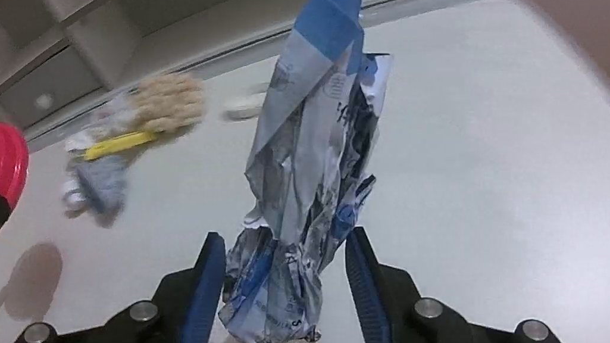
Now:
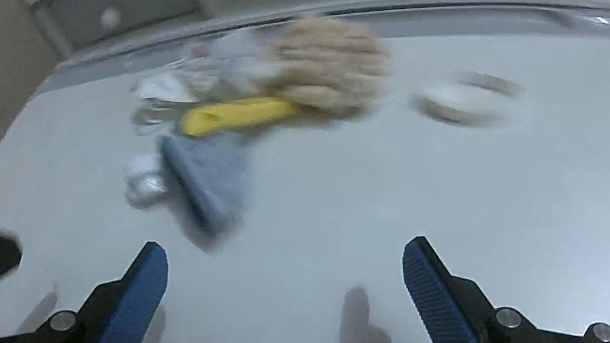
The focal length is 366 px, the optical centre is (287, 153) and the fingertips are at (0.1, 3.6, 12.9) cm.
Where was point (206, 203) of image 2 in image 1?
[101, 197]
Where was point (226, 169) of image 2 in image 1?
[110, 175]
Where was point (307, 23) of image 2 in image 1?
[150, 81]
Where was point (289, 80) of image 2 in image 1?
[142, 119]
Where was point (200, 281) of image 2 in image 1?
[102, 246]
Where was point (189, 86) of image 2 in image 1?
[95, 136]
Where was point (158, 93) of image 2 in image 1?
[76, 145]
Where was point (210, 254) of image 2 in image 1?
[107, 229]
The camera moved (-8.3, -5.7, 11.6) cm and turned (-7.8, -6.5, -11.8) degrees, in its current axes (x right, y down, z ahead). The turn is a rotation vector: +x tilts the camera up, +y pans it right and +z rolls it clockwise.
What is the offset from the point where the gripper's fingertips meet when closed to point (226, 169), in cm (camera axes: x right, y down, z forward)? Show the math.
Same point in image 1: (110, 175)
Lens distortion: large, but it mostly cancels out here
Corrected for the turn = (110, 175) rotated by (7.8, 6.5, 11.8) degrees = (162, 94)
Disparity in y = 94 - 169 = -75 px
Pixels from centre = 94 - 153 = -59 px
Depth = (focal length × move down - pixels from centre × move ahead) / disparity = (366 × (-5.7) - (-59) × 11.6) / (-75) = (-2086.2 - (-684.4)) / (-75) = -1401.8 / (-75) = 18.7 cm
Right of the camera = (x - centre x) × depth / focal length = (226 - 287) × 18.7 / 366 = -3.1 cm
Down from the camera = (y - centre y) × depth / focal length = (169 - 153) × 18.7 / 366 = 0.8 cm
From the fingertips = (right, down, depth) - fingertips = (-3.1, 0.8, 18.7) - (0.1, 3.6, 12.9) = (-3.2, -2.8, 5.8) cm
Between the fingers? no
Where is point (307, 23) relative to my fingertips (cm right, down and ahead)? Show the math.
Same point in image 1: (150, 81)
Lens distortion: too large to triangulate
Depth by eye ≈ 20.6 cm
Right of the camera ≈ 1.2 cm
Down from the camera ≈ -7.6 cm
From the fingertips = (right, down, depth) - fingertips = (1.2, -7.6, 20.6) - (0.1, 3.6, 12.9) = (1.1, -11.2, 7.7) cm
Between the fingers? no
